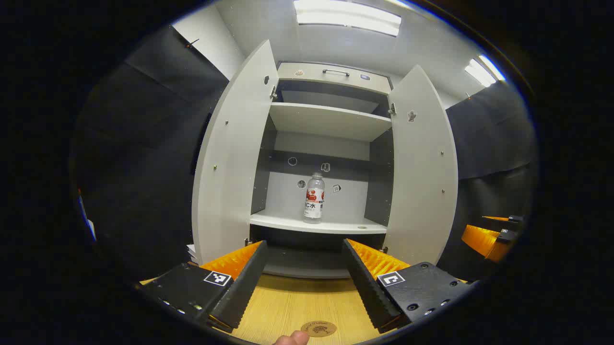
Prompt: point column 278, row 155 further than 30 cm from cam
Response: Yes

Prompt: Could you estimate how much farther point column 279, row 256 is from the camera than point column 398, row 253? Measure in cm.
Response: 21.1 cm

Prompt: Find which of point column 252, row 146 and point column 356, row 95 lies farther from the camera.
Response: Point column 356, row 95

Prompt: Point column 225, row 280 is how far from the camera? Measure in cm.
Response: 6.2 cm

